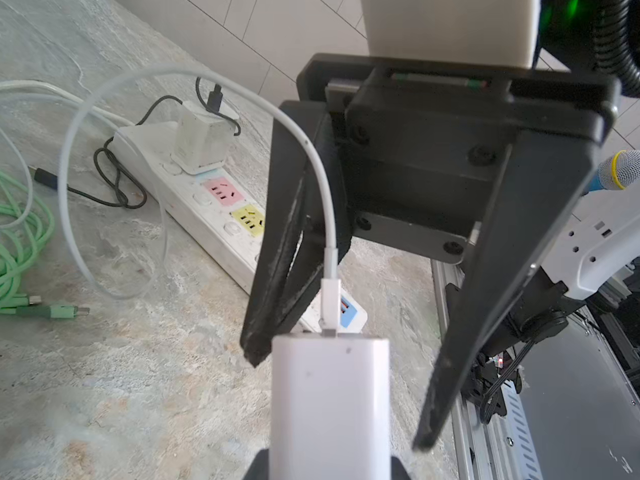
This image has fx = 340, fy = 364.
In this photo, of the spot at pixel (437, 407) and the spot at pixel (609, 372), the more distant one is the spot at pixel (609, 372).
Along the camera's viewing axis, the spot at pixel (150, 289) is 0.285 m out.
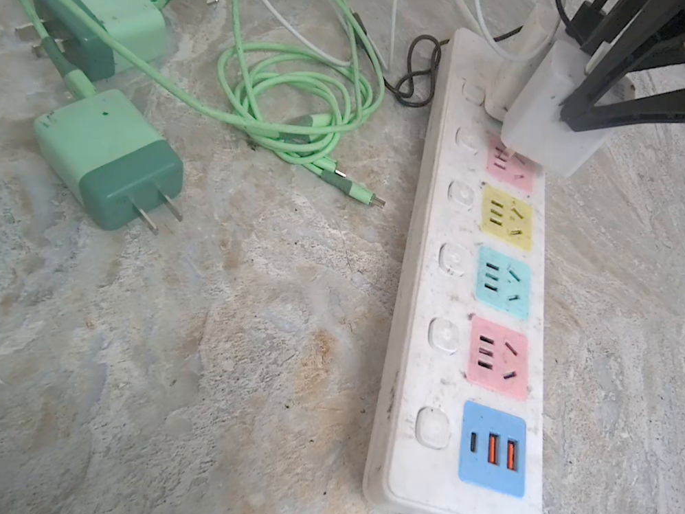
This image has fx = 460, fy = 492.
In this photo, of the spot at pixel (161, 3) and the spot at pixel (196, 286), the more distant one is the spot at pixel (161, 3).
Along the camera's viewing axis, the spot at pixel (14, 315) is 0.200 m out.
